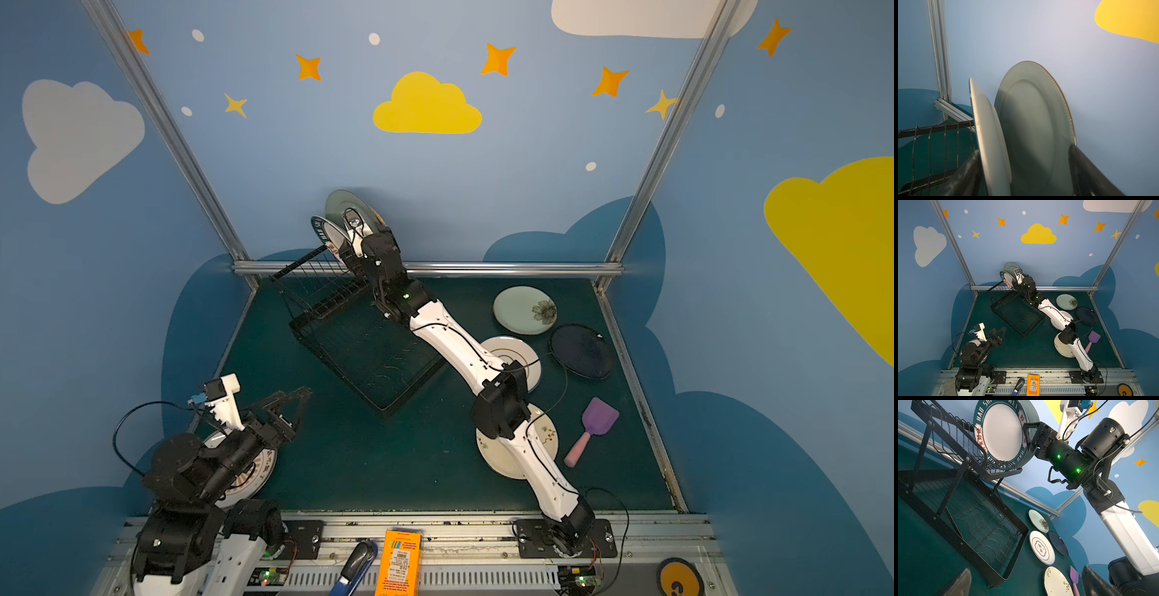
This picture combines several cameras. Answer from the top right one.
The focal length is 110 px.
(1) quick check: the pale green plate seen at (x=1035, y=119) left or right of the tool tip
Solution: For the pale green plate seen at (x=1035, y=119), it's right.
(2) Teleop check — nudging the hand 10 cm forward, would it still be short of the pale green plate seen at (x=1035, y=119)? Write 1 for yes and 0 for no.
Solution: 0
